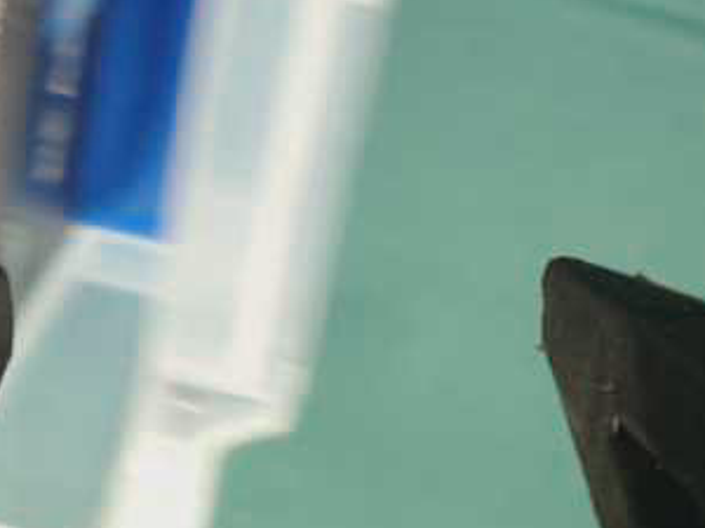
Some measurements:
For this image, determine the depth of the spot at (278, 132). I'd estimate 0.239 meters.
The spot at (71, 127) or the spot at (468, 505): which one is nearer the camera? The spot at (71, 127) is nearer the lens.
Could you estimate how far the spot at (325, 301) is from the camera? Its depth is about 0.430 meters.
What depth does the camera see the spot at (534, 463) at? 0.442 meters, roughly.
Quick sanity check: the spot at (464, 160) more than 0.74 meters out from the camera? no
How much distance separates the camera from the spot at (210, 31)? Looks like 0.232 meters.
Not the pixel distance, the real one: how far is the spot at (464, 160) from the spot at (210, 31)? That's roughly 0.187 meters.
